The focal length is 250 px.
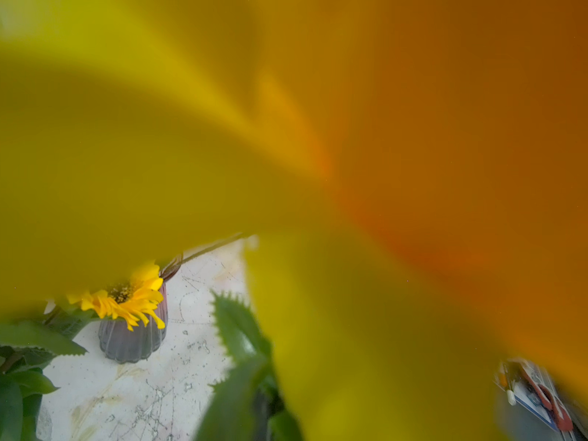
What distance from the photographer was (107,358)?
0.39 metres

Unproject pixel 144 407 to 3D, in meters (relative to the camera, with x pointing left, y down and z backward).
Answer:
(0.233, 0.271, -0.375)

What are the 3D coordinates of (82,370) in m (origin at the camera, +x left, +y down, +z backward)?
(0.329, 0.219, -0.368)

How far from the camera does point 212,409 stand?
0.06 meters

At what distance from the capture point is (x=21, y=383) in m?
0.18

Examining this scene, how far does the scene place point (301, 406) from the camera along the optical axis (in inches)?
2.62

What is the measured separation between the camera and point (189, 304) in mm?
518

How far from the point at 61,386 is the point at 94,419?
0.07 metres

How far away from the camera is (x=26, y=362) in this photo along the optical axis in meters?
0.19

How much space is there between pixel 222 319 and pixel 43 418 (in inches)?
17.87

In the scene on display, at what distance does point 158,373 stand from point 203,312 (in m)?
0.13

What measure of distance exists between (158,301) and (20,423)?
0.414 ft

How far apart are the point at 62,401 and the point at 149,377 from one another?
11.1cm

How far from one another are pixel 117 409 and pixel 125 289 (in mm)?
322

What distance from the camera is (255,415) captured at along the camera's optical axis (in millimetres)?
63

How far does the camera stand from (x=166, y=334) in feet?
1.50

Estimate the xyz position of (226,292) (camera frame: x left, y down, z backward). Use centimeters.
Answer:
(16.0, 15.9, -57.7)

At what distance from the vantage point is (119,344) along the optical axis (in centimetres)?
36.6
